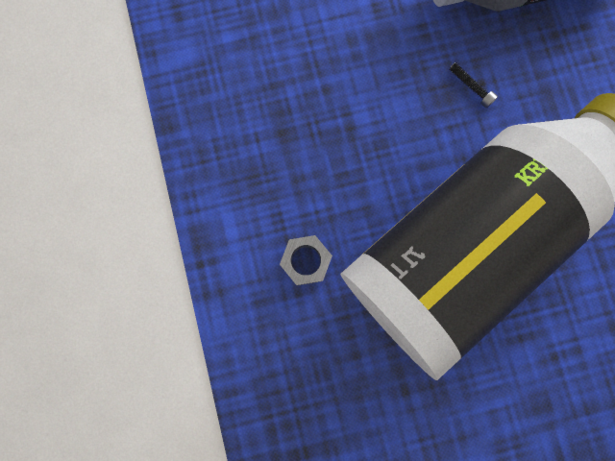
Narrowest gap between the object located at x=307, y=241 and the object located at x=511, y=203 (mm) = 11
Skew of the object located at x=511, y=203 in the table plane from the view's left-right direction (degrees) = 41
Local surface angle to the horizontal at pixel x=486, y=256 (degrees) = 3
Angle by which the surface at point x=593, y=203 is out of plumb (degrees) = 61
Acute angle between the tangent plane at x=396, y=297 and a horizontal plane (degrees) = 18
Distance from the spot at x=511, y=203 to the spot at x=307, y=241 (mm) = 106
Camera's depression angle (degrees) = 82
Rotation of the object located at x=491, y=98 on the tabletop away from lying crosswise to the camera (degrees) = 46
